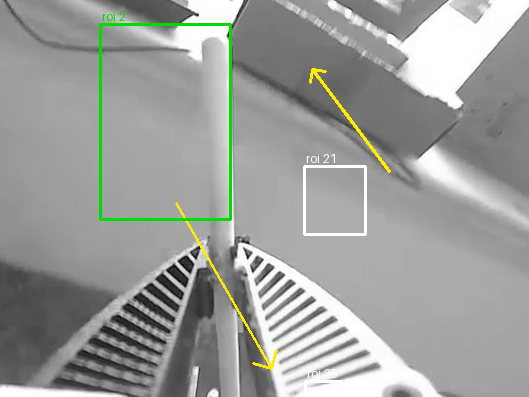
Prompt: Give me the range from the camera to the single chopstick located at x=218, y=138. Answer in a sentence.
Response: The single chopstick located at x=218, y=138 sits about 12.1cm away.

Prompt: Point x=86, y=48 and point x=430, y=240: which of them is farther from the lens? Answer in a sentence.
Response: My answer is point x=430, y=240.

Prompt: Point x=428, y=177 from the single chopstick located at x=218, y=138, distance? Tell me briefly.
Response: Around 30.7cm, point to point.

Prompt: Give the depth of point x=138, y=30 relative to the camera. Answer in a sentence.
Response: I'd say 29.9cm.

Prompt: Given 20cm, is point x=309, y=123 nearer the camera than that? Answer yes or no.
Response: No

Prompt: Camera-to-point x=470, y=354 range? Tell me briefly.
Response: Roughly 58.9cm from the viewpoint.

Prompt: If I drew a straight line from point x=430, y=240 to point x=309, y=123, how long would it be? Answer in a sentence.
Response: That's roughly 19.8cm.

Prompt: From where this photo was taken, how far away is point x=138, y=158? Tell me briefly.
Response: Roughly 40.6cm from the viewpoint.

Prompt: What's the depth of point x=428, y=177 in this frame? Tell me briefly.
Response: 39.2cm or so.

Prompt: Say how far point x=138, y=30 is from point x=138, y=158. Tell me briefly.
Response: Roughly 13.3cm.

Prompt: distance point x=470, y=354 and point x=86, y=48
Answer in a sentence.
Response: It's about 53.9cm.

